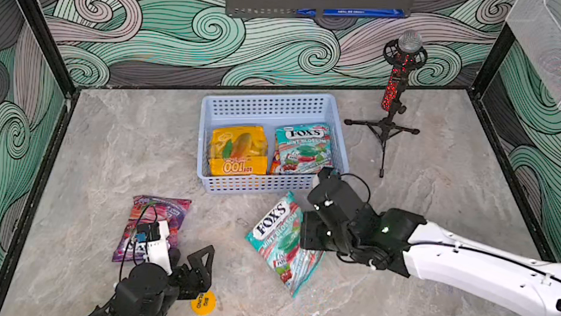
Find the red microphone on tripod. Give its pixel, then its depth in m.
(407, 53), 0.962 m
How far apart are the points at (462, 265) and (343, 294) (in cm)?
40.1
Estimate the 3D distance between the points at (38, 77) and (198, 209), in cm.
55.0
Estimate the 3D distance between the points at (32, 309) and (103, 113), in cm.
51.3
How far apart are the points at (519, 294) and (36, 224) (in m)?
0.920
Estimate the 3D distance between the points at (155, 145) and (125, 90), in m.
0.236
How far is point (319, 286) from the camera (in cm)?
87.5
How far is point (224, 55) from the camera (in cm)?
119.5
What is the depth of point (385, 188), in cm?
103.1
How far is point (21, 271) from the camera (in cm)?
89.5
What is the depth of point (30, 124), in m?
1.087
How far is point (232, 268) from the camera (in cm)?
90.1
